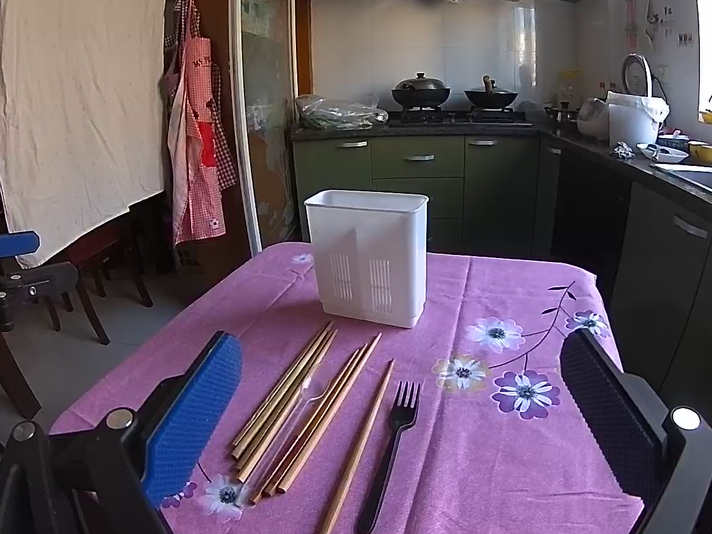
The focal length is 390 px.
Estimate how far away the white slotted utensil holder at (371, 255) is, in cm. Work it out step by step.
True size: about 16.6 cm
Opposite edges: (363, 320), (366, 191)
Apparent size = sqrt((366 - 363)^2 + (320 - 191)^2) = 129 px
Depth = focal length * true size / apparent size = 390 * 16.6 / 129 = 50.2 cm
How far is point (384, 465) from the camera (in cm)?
29.0
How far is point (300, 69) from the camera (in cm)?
212.6
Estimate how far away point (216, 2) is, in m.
1.192
